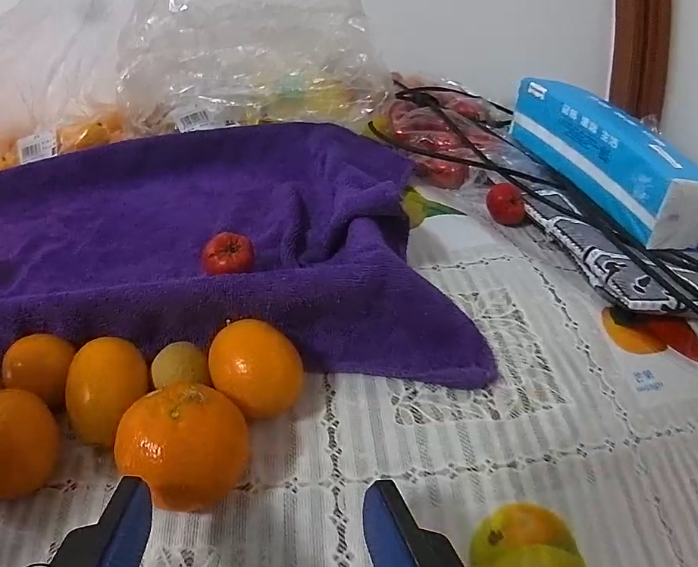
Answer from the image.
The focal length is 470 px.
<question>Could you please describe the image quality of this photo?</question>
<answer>Slightly soft and grainy</answer>
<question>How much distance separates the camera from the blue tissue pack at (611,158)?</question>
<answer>~270 mm</answer>
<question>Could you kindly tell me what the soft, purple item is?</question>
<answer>A cloth towel</answer>
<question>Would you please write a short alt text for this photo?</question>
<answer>Citrus fruits and a purple towel rest on a patterned tablecloth in front of a gripper.</answer>
